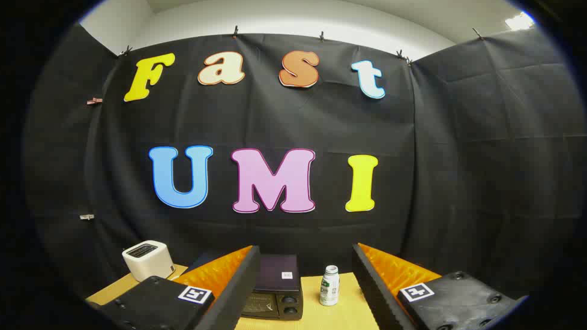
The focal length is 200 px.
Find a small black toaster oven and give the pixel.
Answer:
(275, 291)

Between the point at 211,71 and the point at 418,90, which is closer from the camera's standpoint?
the point at 211,71

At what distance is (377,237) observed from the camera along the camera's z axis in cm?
87.5

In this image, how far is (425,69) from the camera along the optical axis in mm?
906

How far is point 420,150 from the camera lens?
92.6 cm

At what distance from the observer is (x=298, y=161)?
2.792ft

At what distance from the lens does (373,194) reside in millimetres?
886

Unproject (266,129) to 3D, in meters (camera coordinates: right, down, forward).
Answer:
(-0.122, -0.179, 0.846)

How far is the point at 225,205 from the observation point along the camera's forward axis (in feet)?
2.64

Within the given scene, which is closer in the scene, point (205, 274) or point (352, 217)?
point (205, 274)

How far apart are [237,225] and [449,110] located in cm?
126.1

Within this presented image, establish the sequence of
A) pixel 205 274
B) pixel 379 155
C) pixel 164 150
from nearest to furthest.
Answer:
pixel 205 274 → pixel 164 150 → pixel 379 155

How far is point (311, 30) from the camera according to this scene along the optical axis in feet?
3.18

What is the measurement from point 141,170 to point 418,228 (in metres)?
1.47

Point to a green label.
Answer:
[330, 285]

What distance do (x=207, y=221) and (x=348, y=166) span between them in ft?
2.31

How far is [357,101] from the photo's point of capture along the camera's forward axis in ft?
3.00

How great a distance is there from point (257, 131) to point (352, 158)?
1.484ft

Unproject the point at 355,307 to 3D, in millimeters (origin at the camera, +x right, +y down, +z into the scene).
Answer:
(188, 535, 450)

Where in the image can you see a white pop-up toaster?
(147,258)
